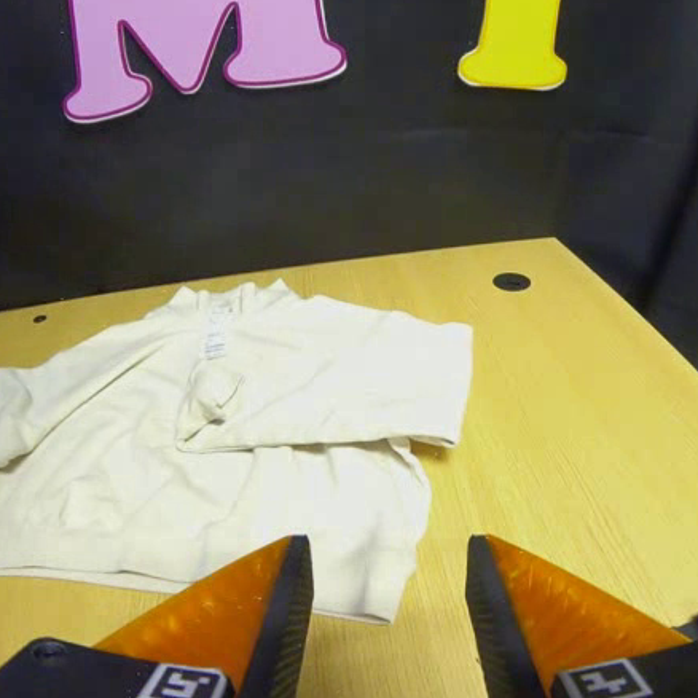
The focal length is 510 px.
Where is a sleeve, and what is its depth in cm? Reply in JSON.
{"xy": [360, 378], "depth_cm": 54.0}
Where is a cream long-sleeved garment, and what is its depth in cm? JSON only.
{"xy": [206, 434], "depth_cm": 49.2}
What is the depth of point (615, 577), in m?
0.316
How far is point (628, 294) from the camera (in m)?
0.869
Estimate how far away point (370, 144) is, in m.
0.669
